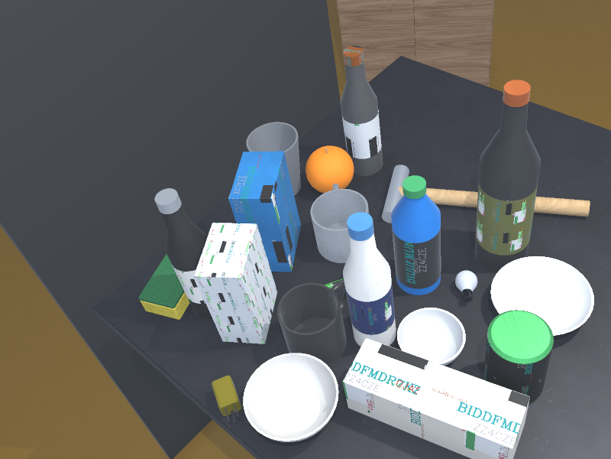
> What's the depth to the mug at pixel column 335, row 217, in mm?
1073 mm
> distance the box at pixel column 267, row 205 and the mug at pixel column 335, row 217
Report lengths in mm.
181 mm
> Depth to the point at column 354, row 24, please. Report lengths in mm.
2483 mm
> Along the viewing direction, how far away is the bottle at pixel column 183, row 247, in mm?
884 mm
